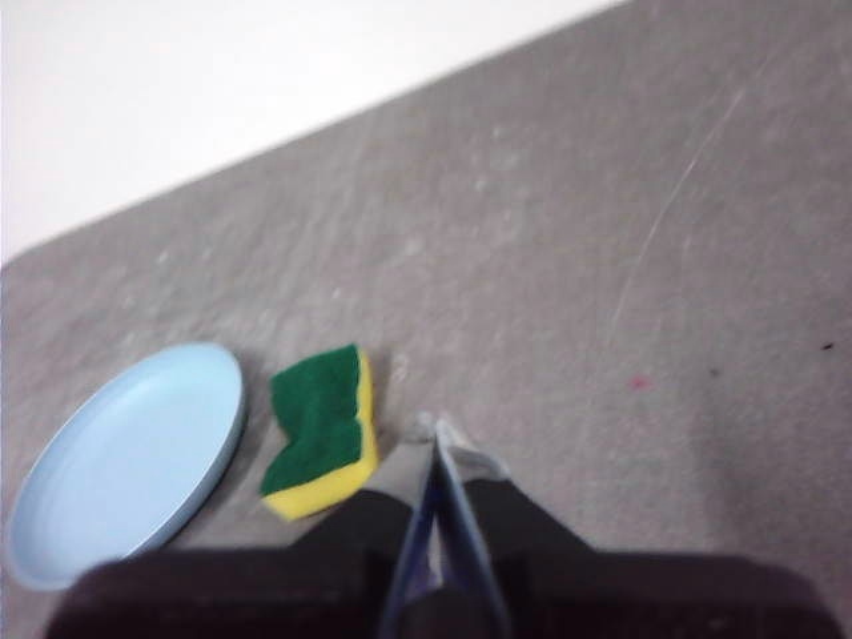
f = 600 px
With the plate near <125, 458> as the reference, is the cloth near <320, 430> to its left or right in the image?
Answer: right
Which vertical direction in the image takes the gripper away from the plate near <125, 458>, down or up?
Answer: up
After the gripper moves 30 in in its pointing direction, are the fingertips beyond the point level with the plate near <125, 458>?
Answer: yep
